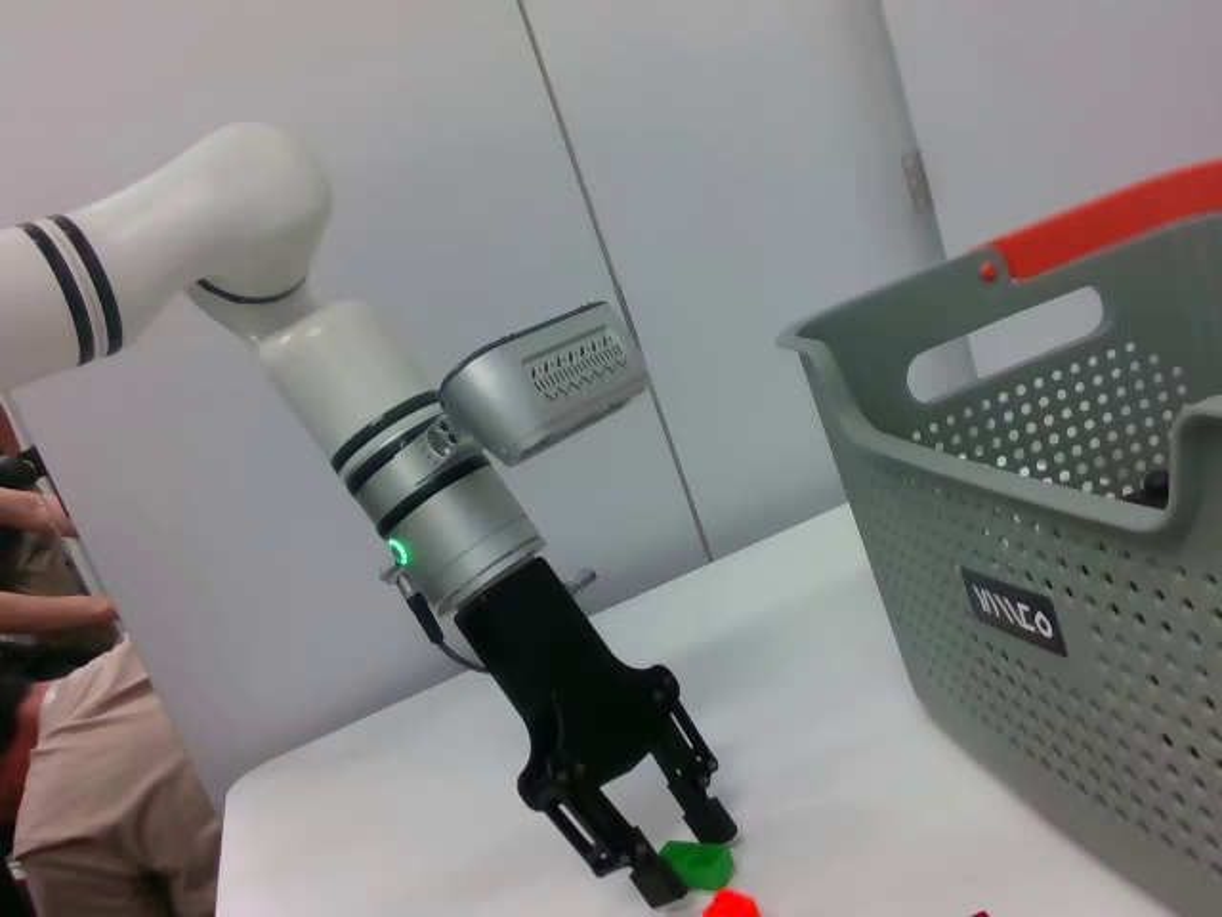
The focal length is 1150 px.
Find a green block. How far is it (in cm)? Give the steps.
Pixel: (701, 864)
Opposite edges: (673, 865), (732, 865)
Size in the image = 732 − 673 = 59 px
Physical size ≈ 2.7 cm
Distance from the camera = focal length × physical size / size in the image = 1150 × 2.7 / 59 = 52.6 cm
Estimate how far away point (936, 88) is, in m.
0.820
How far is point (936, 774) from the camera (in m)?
0.518
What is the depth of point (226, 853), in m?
0.687
